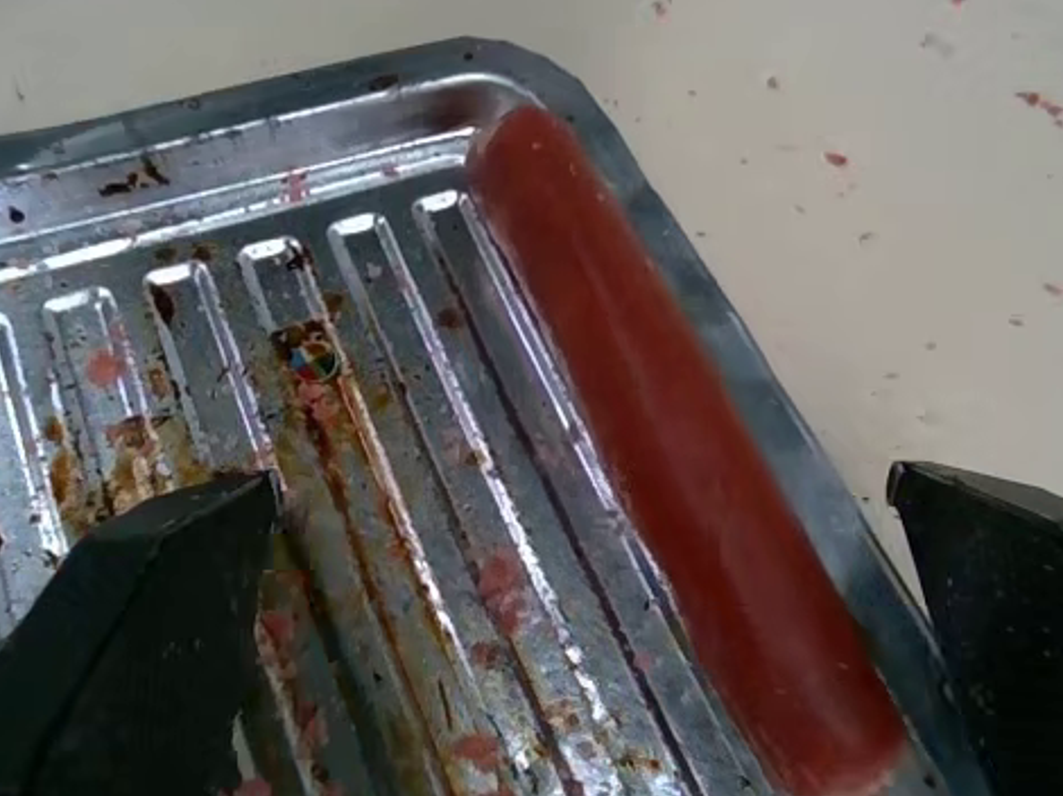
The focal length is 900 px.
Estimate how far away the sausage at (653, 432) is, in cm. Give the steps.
Actual span ≈ 1.8 cm
Edges: (601, 462), (728, 392)
Span in the image = √((728 - 601)² + (462 - 392)²) = 145 px
Distance from the camera = focal length · actual span / span in the image = 900 · 1.8 / 145 = 11.2 cm
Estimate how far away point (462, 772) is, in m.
0.099
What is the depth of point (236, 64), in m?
0.143
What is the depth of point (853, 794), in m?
0.098
